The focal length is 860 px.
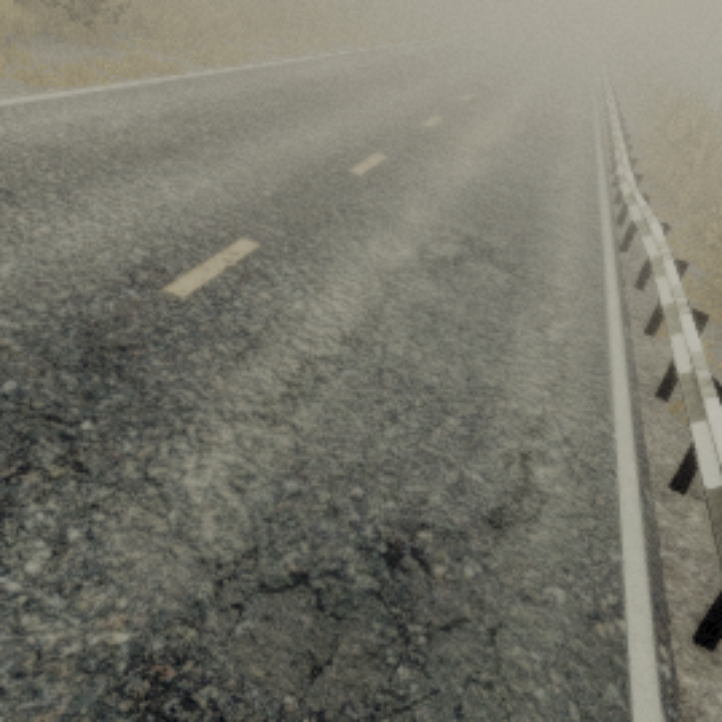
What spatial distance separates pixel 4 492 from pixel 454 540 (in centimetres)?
231

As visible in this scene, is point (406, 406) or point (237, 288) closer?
point (406, 406)

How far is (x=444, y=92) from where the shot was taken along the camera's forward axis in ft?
75.7

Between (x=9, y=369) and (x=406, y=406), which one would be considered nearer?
(x=9, y=369)

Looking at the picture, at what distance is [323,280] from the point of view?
796 centimetres

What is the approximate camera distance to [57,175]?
8.61 m

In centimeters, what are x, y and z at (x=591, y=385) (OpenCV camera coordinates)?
(210, 24, 775)

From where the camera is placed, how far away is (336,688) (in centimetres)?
344

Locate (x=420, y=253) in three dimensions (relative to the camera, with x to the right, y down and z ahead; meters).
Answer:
(0.67, -1.07, 9.63)

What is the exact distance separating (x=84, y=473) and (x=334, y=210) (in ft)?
20.5

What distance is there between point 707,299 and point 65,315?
9.54 meters

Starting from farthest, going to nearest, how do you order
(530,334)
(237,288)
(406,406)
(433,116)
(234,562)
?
(433,116)
(530,334)
(237,288)
(406,406)
(234,562)

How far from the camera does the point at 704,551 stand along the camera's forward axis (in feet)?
19.1

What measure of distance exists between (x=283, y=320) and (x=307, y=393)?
1.16m

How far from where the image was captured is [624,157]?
16551 millimetres

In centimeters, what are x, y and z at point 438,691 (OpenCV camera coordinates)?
(35, 146, 359)

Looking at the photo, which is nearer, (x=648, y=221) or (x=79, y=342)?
(x=79, y=342)

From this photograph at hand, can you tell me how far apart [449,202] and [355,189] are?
1573 mm

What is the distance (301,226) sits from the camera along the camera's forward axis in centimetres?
922

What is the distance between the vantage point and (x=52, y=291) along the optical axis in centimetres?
622

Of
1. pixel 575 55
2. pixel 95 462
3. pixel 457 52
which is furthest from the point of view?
pixel 575 55
